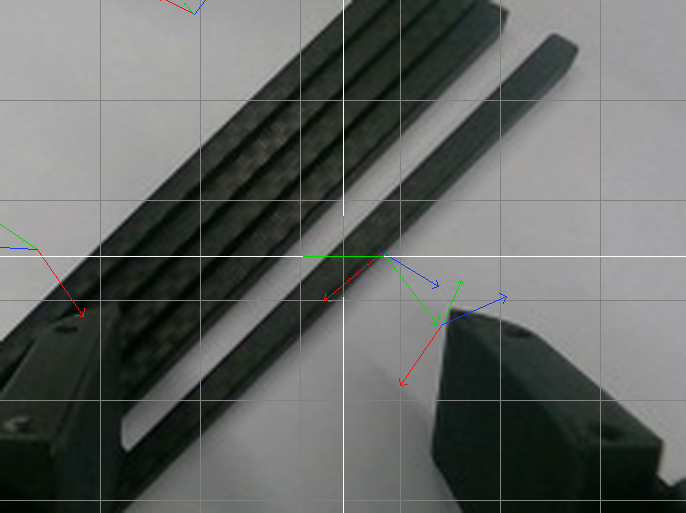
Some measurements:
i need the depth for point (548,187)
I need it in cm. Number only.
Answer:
13.7
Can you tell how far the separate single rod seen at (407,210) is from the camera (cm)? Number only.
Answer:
12.9
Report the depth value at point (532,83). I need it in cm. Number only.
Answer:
14.3
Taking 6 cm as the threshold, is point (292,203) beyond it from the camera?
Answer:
yes
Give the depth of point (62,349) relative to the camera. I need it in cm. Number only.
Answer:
7.9
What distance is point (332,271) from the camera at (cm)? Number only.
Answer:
12.2
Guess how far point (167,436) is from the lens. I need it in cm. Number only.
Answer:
10.6
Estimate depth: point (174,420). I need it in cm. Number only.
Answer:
10.7
